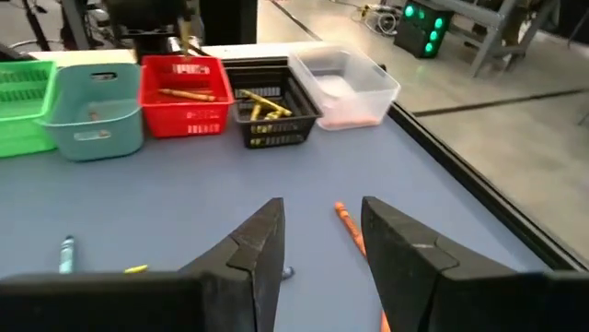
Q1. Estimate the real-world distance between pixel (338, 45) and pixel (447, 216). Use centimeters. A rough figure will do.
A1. Approximately 37 cm.

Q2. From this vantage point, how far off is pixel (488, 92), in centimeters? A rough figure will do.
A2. The camera is 266 cm from pixel (488, 92).

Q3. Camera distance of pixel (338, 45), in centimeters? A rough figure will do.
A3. It's 56 cm away.

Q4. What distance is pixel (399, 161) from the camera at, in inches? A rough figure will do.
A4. Around 16 in.

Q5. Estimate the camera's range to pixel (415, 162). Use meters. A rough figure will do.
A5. Roughly 0.42 m.

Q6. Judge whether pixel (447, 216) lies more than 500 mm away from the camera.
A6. Nope

